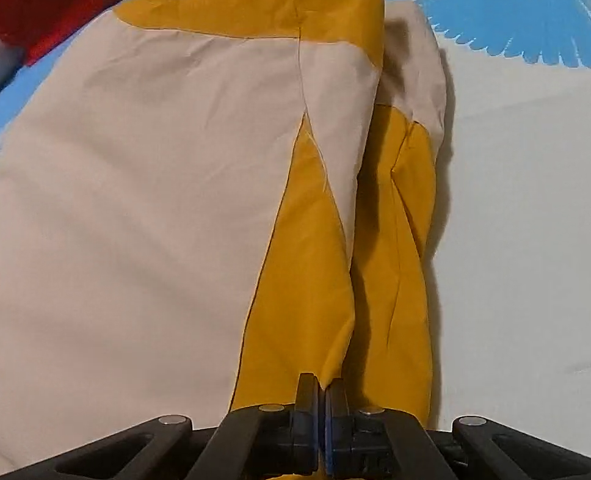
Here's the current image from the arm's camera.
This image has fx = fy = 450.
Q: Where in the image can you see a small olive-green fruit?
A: Not in this picture.
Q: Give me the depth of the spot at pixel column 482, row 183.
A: Around 0.230 meters.
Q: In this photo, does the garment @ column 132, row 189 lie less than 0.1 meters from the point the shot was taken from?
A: Nope.
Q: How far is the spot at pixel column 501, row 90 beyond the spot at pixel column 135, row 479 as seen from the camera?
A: Around 0.200 meters.
